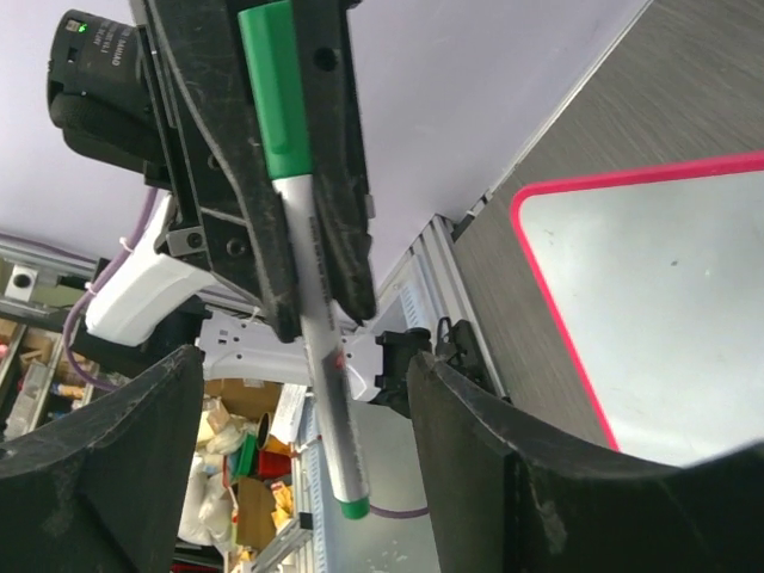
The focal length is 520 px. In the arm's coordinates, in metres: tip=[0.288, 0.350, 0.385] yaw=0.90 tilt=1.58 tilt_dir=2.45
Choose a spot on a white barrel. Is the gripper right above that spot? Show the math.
White barrel: pixel (310, 310)
Going straight down, the gripper lands: right of the picture
Error right in the picture ≈ 0.022 m (as if seen from straight overhead; perspective puts the point's pixel left of the landing spot)
Error up in the picture ≈ -0.004 m
Picture right, in the arm's axes = (cos(yaw), sin(yaw)) = (cos(0.90), sin(0.90)) = (0.622, 0.783)
Picture up, in the arm's axes = (-sin(yaw), cos(yaw)) = (-0.783, 0.622)
Move = error right * picture right + error up * picture up = 0.022 * (0.622, 0.783) + (-0.004) * (-0.783, 0.622) = (0.017, 0.015) m
Goal = tip + move = (0.288, 0.350) + (0.017, 0.015) = (0.305, 0.365) m
Length of the move = sqrt(0.017^2 + 0.015^2) = 0.023 m
Lined up (within 0.02 m)? 0.023 >= 0.02, so no
